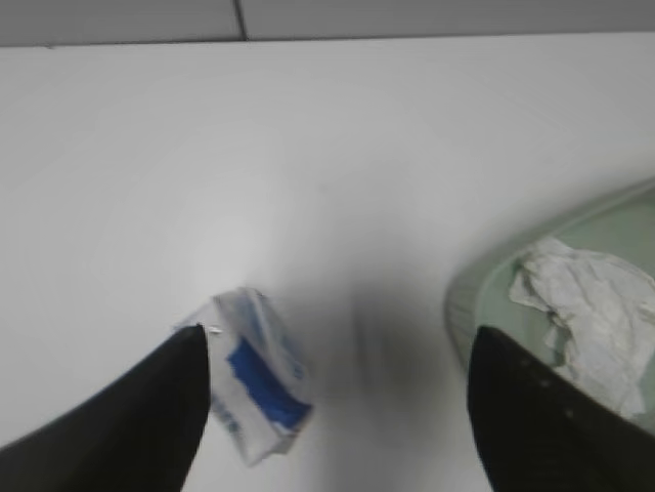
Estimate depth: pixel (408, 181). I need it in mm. 324 millimeters
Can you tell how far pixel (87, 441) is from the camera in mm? 72 millimeters
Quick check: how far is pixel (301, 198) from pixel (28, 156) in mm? 167 millimeters
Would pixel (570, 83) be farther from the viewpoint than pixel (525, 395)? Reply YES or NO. YES
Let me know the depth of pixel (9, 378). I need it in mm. 301 millimeters
